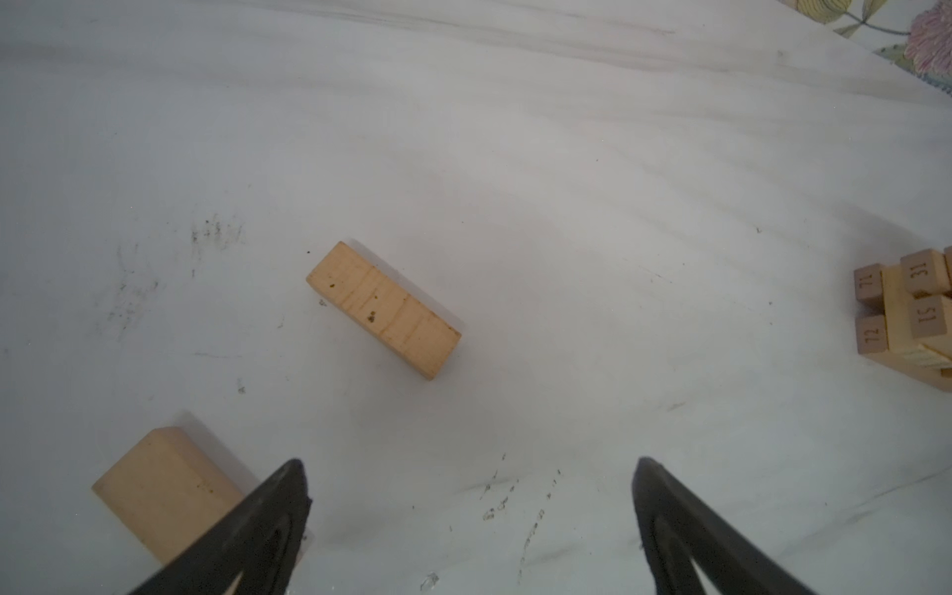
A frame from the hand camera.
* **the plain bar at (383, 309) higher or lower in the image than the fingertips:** higher
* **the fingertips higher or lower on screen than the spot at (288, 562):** higher
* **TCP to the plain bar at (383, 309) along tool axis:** 79 mm
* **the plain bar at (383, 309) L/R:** left
